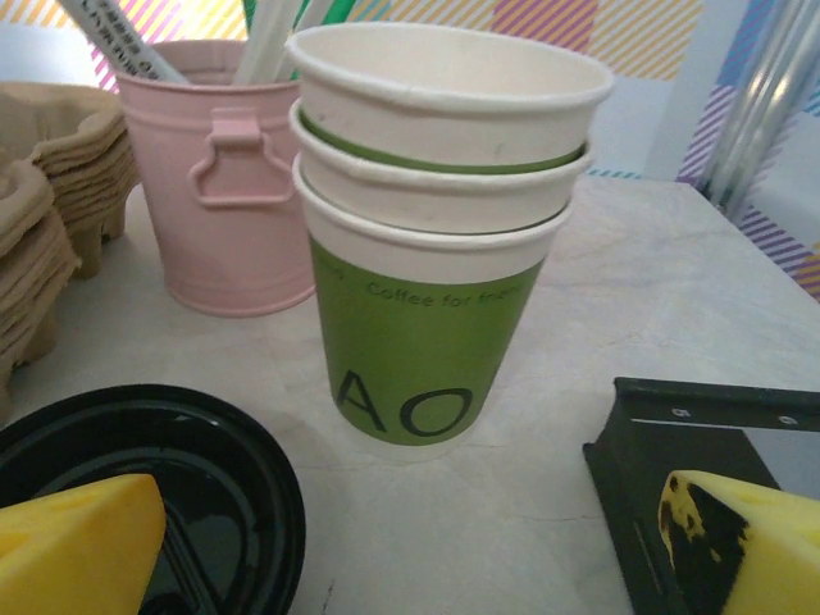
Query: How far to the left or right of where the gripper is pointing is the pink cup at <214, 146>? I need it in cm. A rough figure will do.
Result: left 8
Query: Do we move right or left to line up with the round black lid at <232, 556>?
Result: left
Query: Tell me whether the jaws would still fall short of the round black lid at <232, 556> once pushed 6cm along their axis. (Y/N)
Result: N
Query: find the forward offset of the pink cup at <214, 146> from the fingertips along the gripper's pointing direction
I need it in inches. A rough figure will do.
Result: 6
